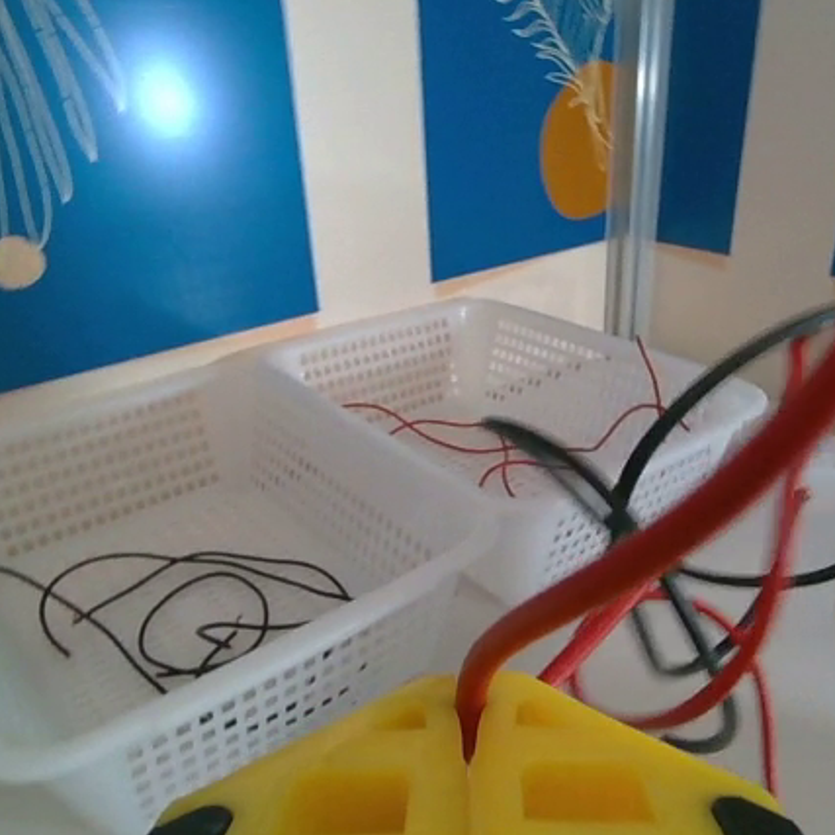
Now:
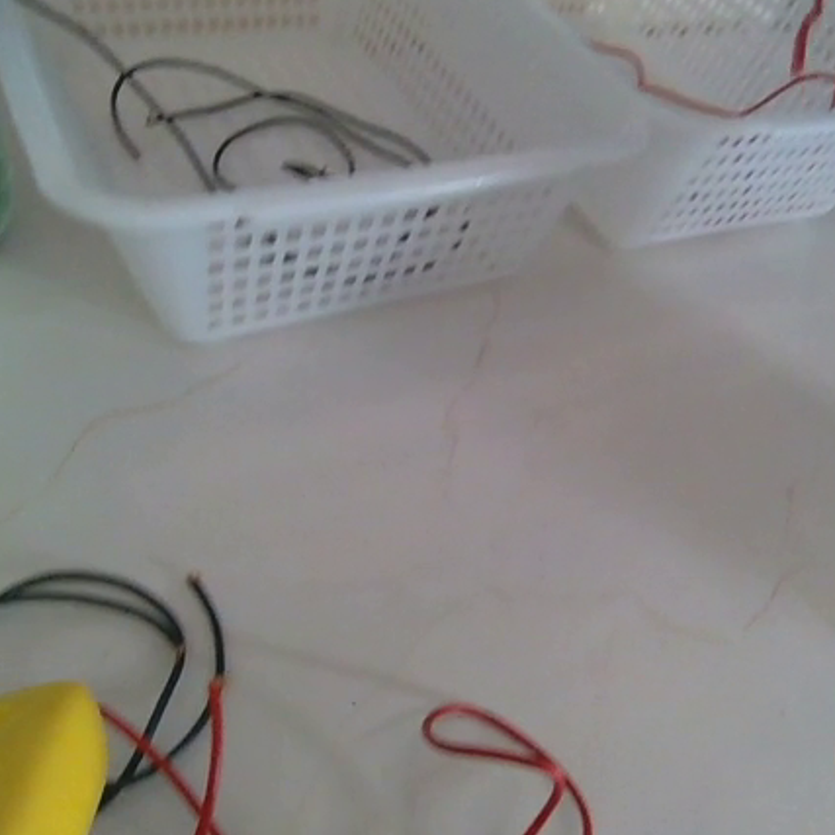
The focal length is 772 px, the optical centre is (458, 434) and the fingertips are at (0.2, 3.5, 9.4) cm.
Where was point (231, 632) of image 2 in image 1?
out of view
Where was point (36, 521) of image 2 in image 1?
out of view
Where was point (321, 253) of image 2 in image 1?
[237, 721]
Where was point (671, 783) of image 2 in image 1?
out of view
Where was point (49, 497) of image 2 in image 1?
out of view
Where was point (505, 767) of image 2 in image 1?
out of view
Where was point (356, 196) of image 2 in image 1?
[255, 670]
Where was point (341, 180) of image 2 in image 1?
[239, 658]
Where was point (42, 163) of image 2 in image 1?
out of view
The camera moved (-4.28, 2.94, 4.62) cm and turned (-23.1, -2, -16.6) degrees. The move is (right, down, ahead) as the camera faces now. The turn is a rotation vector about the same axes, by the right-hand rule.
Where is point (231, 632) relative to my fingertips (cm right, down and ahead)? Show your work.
Same point in image 1: out of view, so can't triangulate
Depth by eye ≈ 27.9 cm
Right of the camera = (x - centre x) · depth / focal length = (231 - 458) · 27.9 / 772 = -8.2 cm
Down from the camera = (y - centre y) · depth / focal length = (632 - 434) · 27.9 / 772 = 7.2 cm
From the fingertips = (right, down, depth) - fingertips = (-8.2, 7.2, 27.9) - (0.2, 3.5, 9.4) = (-8.4, 3.7, 18.5) cm
Between the fingers? no
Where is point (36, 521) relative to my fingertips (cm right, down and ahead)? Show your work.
Same point in image 1: out of view, so can't triangulate
Depth by eye ≈ 29.3 cm
Right of the camera ≈ -16.2 cm
Down from the camera ≈ 3.3 cm
From the fingertips = (right, down, depth) - fingertips = (-16.2, 3.3, 29.3) - (0.2, 3.5, 9.4) = (-16.4, -0.2, 19.9) cm
Between the fingers? no
